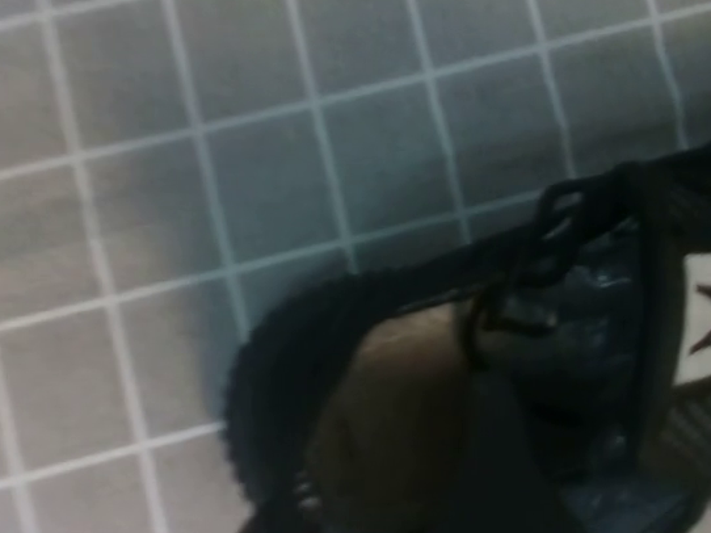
1. Judge whether the point at x=293, y=336 lies more than 20 centimetres away from the camera. Format: JSON
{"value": true}
2. Estimate depth: the point at x=72, y=460. Report lengths in cm. Format: JSON
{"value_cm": 24.5}
3. From the camera's point of view, is the point at x=89, y=462 more than 60 centimetres away? Format: JSON
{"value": false}
4. Depth to the point at x=12, y=229, please. Report lengths in cm. Format: JSON
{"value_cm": 24.8}
5. What depth does the camera see the point at x=354, y=397 at in cm? Format: JSON
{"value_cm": 23.2}
6. How far does the point at x=314, y=95 lie from the point of view of this shot in cm? Format: JSON
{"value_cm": 25.7}
